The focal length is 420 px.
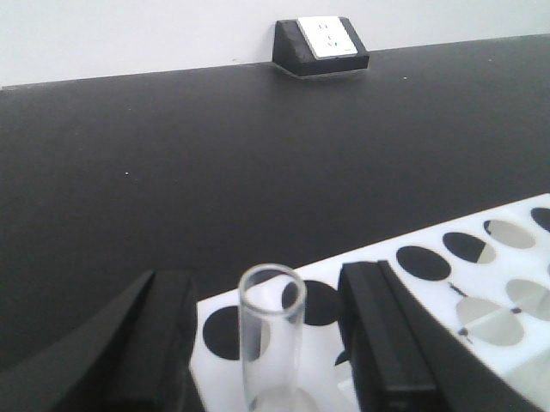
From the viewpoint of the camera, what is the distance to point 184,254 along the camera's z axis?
324mm

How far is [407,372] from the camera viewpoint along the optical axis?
0.244 feet

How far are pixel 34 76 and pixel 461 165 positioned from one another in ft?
1.830

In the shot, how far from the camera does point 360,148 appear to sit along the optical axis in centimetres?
49.0

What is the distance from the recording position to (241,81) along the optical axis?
66.1cm

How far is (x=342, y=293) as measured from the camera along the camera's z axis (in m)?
0.110

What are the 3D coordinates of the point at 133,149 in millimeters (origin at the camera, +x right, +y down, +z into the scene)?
(-140, -41, 454)

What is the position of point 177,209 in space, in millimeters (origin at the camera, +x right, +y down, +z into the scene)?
(-76, 18, 372)

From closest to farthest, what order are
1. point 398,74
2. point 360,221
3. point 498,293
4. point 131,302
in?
point 131,302, point 498,293, point 360,221, point 398,74

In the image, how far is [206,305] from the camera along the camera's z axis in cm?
16.4

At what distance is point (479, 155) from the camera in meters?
0.494

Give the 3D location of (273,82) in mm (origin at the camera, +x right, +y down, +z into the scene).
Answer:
(14, -164, 662)

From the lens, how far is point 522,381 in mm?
182

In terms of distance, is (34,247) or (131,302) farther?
(34,247)

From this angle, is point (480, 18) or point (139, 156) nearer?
point (139, 156)

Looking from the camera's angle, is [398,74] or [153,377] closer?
[153,377]

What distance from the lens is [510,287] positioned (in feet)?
0.597

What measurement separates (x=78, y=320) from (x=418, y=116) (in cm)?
48.8

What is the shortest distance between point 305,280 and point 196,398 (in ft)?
0.290

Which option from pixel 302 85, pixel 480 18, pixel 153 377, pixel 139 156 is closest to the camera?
pixel 153 377

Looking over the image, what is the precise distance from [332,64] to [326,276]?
0.589 metres

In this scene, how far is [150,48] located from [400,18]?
50.4 centimetres

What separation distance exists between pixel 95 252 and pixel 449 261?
24.5 centimetres
